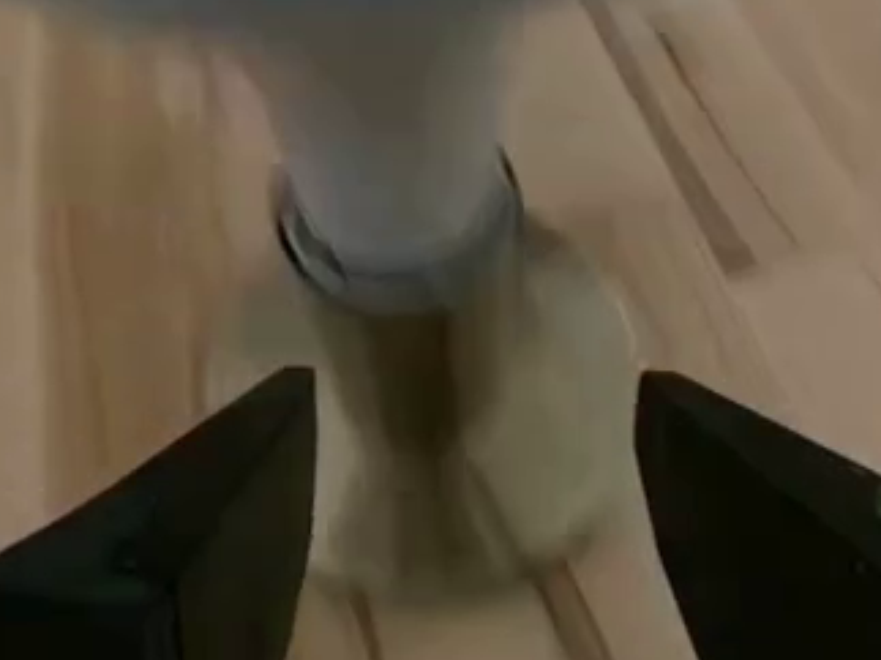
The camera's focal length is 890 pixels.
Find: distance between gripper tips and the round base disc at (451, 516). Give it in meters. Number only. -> 0.093
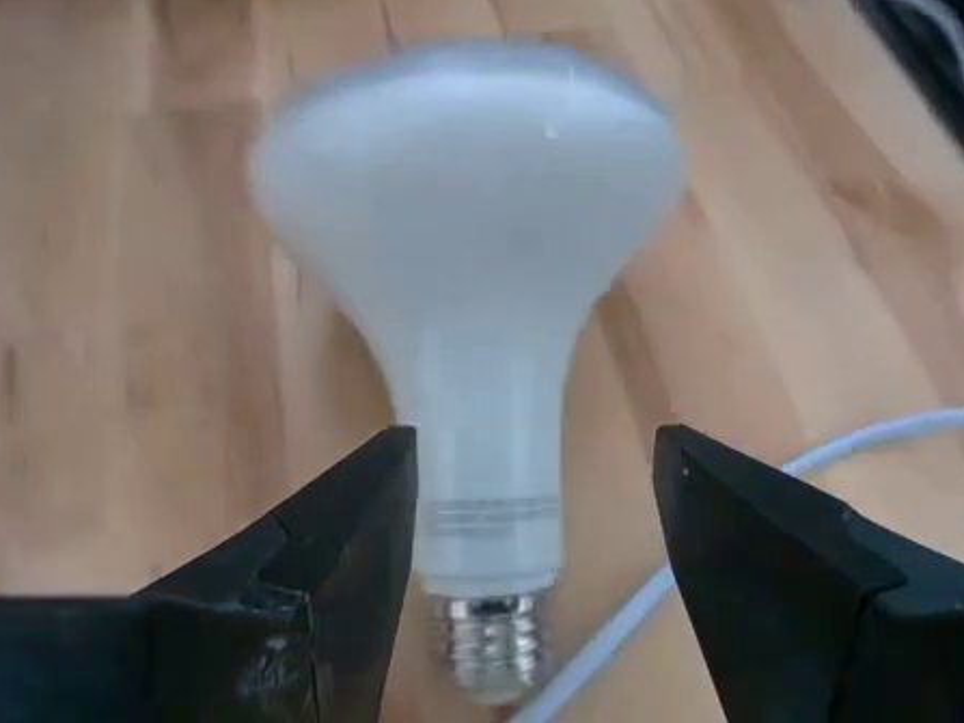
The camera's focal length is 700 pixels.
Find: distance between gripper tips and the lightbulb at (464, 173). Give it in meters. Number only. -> 0.059
